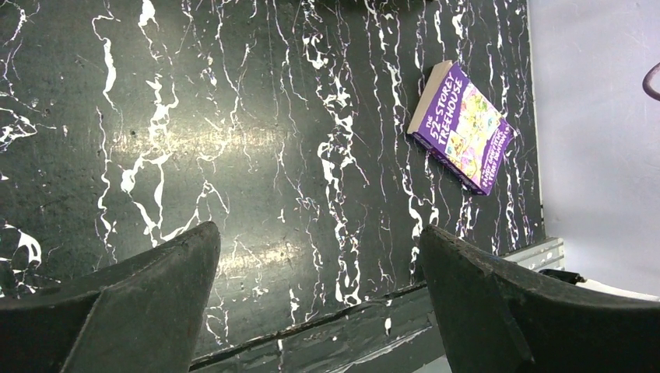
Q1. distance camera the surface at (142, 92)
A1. The depth is 31.5 cm.

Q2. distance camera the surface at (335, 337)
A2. The depth is 42.8 cm.

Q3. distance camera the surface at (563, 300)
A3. The depth is 6.5 cm.

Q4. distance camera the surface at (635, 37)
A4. The depth is 60.0 cm.

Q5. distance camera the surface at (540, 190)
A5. The depth is 70.9 cm.

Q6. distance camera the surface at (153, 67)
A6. The depth is 32.1 cm.

